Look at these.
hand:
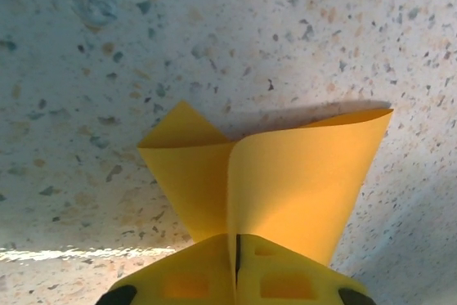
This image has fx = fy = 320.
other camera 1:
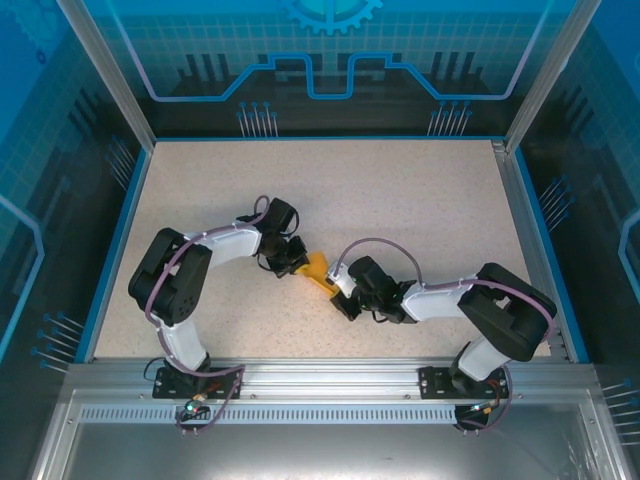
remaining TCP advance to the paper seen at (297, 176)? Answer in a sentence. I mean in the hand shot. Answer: Along where the gripper points, the separation between its tips and the paper seen at (297, 176) is 0.017 m.
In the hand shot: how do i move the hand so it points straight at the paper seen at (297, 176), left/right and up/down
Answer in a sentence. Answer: To center the paper seen at (297, 176) on the tool axis, the gripper moves 0.019 m to the right and 0.015 m up.
